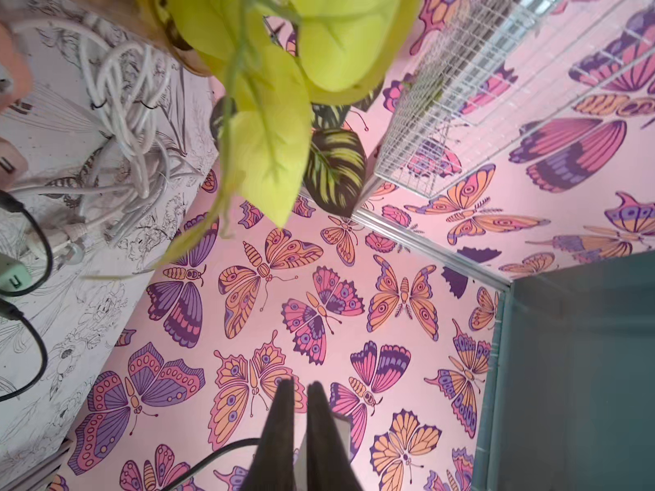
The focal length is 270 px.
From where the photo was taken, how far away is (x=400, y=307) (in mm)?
807

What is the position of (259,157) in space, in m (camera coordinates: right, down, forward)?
(-0.025, -0.030, 0.098)

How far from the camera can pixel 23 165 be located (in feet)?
0.533

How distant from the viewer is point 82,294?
393 millimetres

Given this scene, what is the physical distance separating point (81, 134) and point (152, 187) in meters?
0.128

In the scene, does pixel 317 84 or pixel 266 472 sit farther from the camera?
pixel 317 84

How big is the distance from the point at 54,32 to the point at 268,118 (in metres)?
0.282

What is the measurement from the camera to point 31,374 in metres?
0.350

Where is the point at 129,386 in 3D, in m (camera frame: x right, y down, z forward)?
(-0.450, 0.301, 0.590)

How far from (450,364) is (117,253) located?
0.839 metres

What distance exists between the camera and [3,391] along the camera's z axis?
31.3cm

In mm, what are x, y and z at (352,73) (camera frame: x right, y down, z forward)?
(8, -58, 100)

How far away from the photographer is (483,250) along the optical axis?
79.9 cm

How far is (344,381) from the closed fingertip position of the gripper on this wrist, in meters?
0.683

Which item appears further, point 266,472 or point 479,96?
point 479,96

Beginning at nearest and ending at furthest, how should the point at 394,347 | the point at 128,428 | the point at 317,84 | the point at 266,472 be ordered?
the point at 266,472
the point at 317,84
the point at 128,428
the point at 394,347

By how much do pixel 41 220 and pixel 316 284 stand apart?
0.573m

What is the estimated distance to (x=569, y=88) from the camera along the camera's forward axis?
0.400 meters

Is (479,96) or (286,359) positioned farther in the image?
(286,359)

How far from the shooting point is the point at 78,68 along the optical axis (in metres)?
0.250

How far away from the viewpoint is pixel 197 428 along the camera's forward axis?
607mm

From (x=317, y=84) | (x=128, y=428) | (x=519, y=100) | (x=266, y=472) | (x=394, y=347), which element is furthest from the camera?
(x=394, y=347)

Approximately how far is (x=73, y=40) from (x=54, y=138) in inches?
3.54

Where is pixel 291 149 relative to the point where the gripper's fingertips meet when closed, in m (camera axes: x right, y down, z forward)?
(-0.005, -0.082, 0.006)

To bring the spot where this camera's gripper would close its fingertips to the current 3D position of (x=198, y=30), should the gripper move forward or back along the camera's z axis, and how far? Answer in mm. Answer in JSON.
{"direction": "forward", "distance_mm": 28}

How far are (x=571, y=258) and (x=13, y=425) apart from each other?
1.102 metres

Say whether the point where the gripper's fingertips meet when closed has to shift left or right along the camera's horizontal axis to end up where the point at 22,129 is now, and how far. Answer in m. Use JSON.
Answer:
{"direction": "left", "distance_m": 0.264}
